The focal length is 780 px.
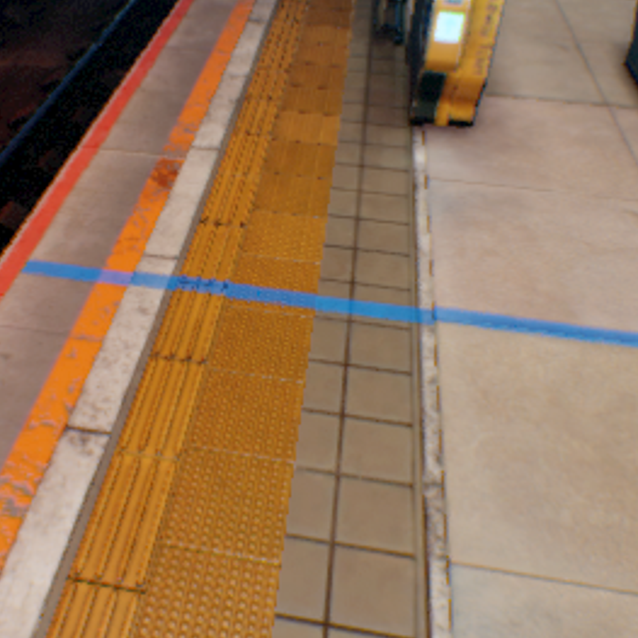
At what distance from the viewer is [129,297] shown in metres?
4.31

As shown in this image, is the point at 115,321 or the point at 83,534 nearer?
the point at 83,534

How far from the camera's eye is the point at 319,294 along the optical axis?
177 inches

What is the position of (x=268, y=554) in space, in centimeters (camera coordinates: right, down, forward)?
(-23, 93, 322)

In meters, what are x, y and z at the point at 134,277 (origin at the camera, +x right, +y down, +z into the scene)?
(-1.10, -0.26, 4.44)

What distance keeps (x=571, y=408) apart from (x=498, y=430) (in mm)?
419

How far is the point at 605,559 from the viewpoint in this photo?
3385 millimetres

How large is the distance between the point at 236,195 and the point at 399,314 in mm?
1490

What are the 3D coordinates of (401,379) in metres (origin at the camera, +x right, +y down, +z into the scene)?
(0.39, 0.28, 4.06)

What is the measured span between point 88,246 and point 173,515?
6.63 ft

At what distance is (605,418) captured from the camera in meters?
3.97

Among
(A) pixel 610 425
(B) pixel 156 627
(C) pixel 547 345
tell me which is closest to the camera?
(B) pixel 156 627

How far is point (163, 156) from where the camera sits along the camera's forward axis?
5.54m

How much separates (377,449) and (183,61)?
458 centimetres

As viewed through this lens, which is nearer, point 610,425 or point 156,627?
point 156,627

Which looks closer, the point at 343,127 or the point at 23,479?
the point at 23,479

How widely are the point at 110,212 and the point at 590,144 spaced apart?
12.1 ft

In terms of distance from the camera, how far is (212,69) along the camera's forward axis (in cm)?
678

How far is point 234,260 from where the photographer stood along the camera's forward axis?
4.62 meters

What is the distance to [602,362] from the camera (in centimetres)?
427

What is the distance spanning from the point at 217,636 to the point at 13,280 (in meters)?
2.41

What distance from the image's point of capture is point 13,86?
888 centimetres

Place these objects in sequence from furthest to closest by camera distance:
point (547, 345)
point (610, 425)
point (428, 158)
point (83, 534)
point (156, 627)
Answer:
point (428, 158), point (547, 345), point (610, 425), point (83, 534), point (156, 627)
